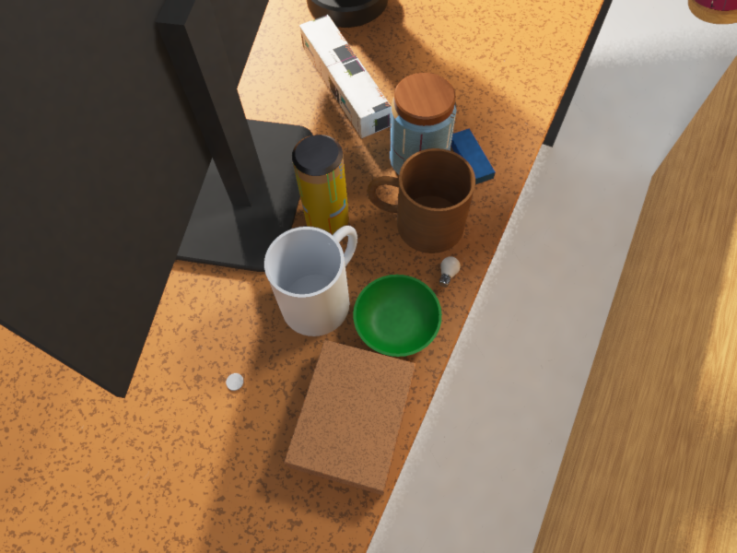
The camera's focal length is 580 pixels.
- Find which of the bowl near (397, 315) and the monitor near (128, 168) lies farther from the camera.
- the bowl
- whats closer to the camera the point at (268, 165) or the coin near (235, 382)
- the coin near (235, 382)
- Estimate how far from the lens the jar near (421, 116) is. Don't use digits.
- sixty-three centimetres
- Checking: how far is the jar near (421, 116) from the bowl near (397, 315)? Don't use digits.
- twenty-two centimetres
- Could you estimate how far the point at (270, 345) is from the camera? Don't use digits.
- sixty-four centimetres
